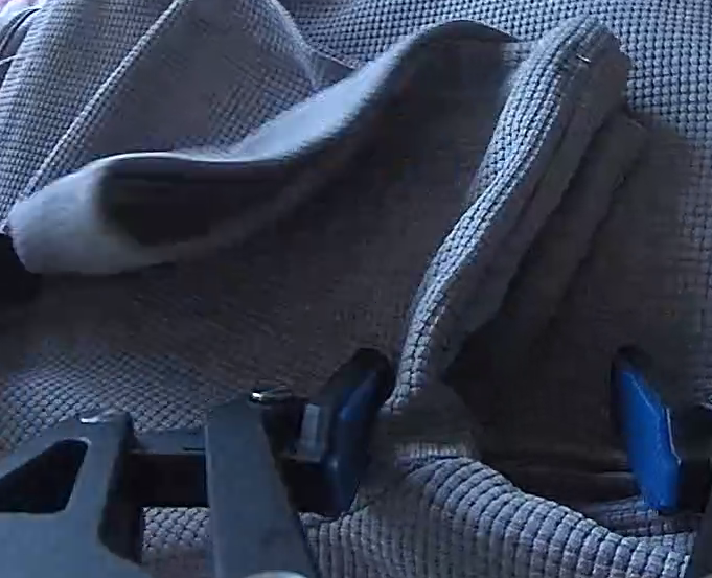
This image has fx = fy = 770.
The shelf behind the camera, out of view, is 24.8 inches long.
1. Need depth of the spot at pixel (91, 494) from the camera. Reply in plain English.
Looking through the camera, the spot at pixel (91, 494) is about 7.7 cm away.
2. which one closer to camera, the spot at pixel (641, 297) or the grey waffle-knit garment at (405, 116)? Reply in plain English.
In the depth comparison of the spot at pixel (641, 297) and the grey waffle-knit garment at (405, 116), the closer one is the spot at pixel (641, 297).
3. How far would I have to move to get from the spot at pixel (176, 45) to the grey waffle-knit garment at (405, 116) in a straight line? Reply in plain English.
Between the spot at pixel (176, 45) and the grey waffle-knit garment at (405, 116), the distance is 8.8 cm.
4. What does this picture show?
A dark gripper with blue pads on its fingertips is reaching into folds of grey, waffle-textured fabric.
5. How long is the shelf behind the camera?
The shelf is 24.8 inches long.
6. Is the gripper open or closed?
It is open.
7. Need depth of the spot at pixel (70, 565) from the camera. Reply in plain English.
From the viewpoint of this photo, the spot at pixel (70, 565) is 6.5 cm away.
